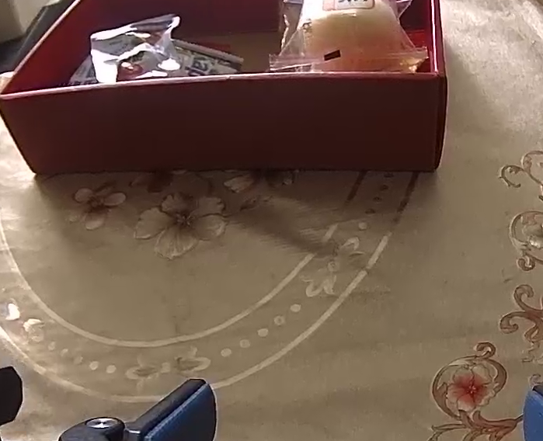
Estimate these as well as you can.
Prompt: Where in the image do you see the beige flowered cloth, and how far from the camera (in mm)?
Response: 297,295, 287 millimeters

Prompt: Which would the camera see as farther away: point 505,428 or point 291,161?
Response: point 291,161

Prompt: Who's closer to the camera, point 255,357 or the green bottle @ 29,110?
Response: There isn't a green bottle in this view.

